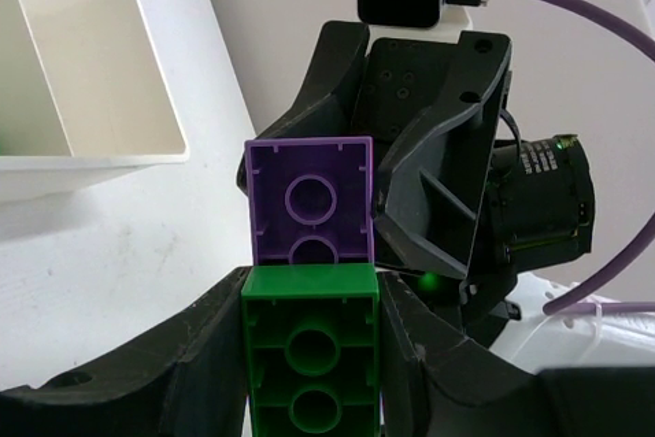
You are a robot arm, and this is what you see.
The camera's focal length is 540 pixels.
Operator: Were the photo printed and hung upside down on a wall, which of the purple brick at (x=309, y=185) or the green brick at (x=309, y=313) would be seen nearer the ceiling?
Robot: The green brick.
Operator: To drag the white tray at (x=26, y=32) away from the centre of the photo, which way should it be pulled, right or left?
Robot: Left.
